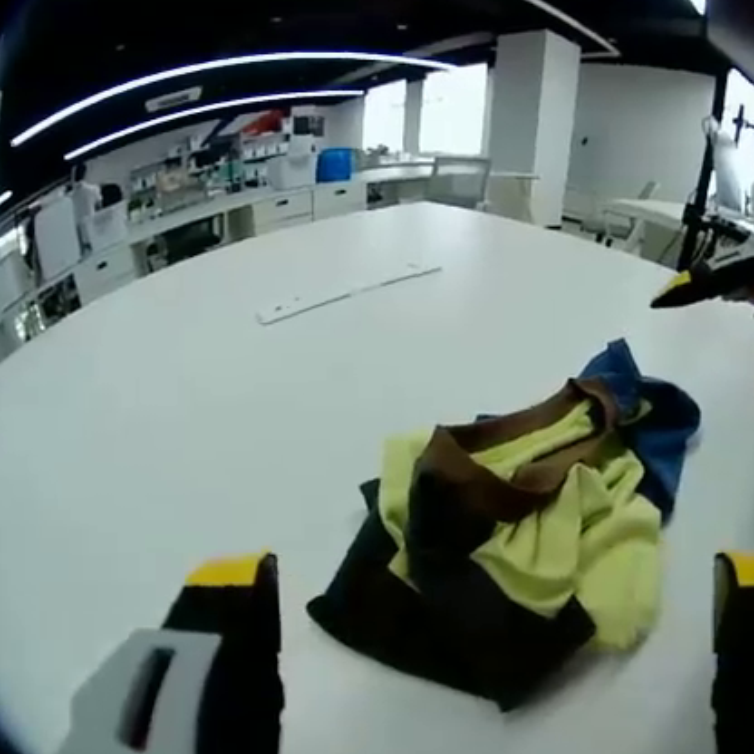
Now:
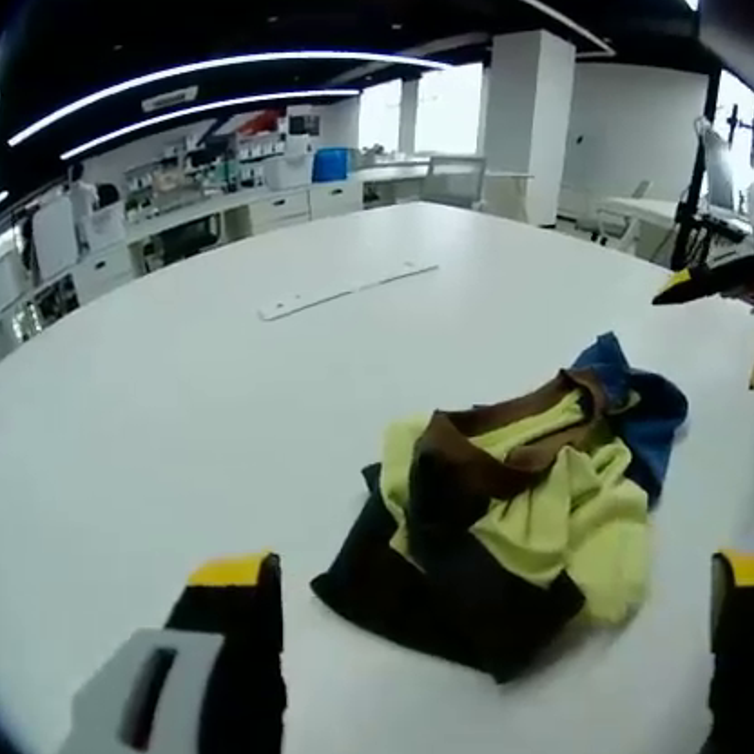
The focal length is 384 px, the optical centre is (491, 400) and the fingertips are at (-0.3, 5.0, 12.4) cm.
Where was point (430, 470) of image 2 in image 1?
[430, 490]
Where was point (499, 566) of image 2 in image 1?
[502, 593]
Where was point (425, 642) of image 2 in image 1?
[423, 668]
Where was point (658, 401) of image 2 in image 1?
[670, 410]
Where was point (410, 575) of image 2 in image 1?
[409, 598]
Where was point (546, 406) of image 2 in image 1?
[554, 419]
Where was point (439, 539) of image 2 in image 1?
[439, 564]
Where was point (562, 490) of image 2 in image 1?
[572, 510]
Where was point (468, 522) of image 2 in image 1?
[471, 547]
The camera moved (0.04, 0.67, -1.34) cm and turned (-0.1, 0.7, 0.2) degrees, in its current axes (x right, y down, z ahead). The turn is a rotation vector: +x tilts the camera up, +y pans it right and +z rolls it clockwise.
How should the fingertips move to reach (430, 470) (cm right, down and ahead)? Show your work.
Same point in image 1: (430, 490)
Lens distortion: small
Without the rotation = (430, 490) rotated by (0.1, -0.7, -0.2) degrees = (426, 490)
Disparity in y = 490 - 470 = 20 px
Pixels from centre = 490 - 400 = 90 px
Depth = (focal length * move down - pixels from centre * move ahead) / disparity = (384 * 0.67 - 90 * (-1.34)) / 20 = (257.28 - (-120.6)) / 20 = 377.88 / 20 = 18.9 cm
Right of the camera = (x - centre x) * depth / focal length = (430 - 491) * 18.9 / 384 = -3.0 cm
Down from the camera = (y - centre y) * depth / focal length = (470 - 400) * 18.9 / 384 = 3.4 cm
From the fingertips = (right, down, depth) - fingertips = (-3.0, 3.4, 18.9) - (-0.3, 5.0, 12.4) = (-2.7, -1.6, 6.5) cm
Is that point where the fingertips would close? no
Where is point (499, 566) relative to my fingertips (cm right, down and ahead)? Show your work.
Same point in image 1: (502, 593)
Lens distortion: too large to triangulate
Estimated depth: about 16.5 cm
Right of the camera: about 0.4 cm
Down from the camera: about 7.7 cm
From the fingertips = (right, down, depth) - fingertips = (0.4, 7.7, 16.5) - (-0.3, 5.0, 12.4) = (0.7, 2.7, 4.1) cm
Is that point where the fingertips would close? no
